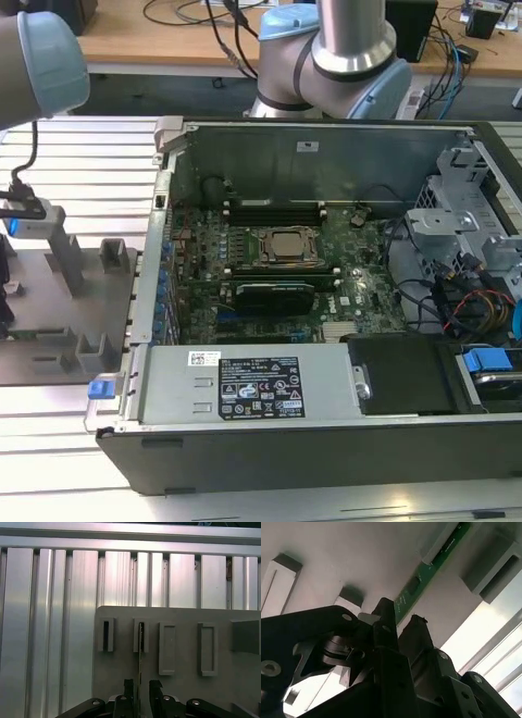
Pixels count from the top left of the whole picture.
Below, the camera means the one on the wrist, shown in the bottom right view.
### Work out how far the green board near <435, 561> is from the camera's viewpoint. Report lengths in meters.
0.146 meters

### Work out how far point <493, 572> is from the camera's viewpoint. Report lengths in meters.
0.146 meters

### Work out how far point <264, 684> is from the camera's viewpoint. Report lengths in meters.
0.065 meters

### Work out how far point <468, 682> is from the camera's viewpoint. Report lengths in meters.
0.120 meters

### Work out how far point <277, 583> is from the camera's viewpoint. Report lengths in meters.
0.162 meters

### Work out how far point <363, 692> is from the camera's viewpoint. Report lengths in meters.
0.082 meters

